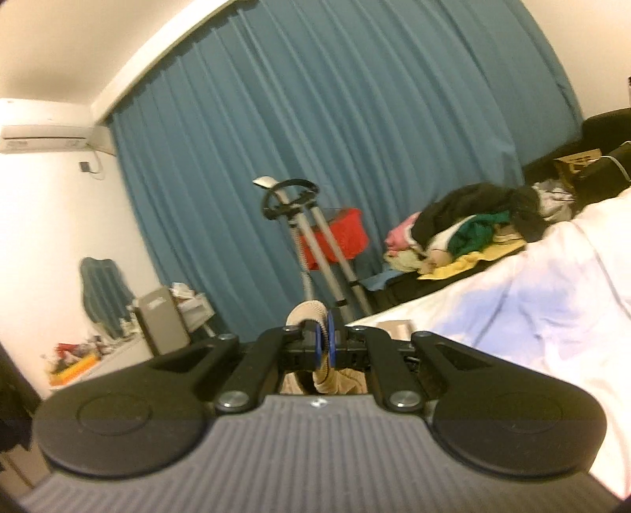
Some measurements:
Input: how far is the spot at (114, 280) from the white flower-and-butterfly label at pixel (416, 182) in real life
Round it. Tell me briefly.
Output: I'd need a view that shows the white flower-and-butterfly label, and this one doesn't.
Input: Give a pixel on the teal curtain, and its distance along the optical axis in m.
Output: (335, 130), 1.5 m
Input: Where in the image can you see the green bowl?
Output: This photo doesn't show any green bowl.
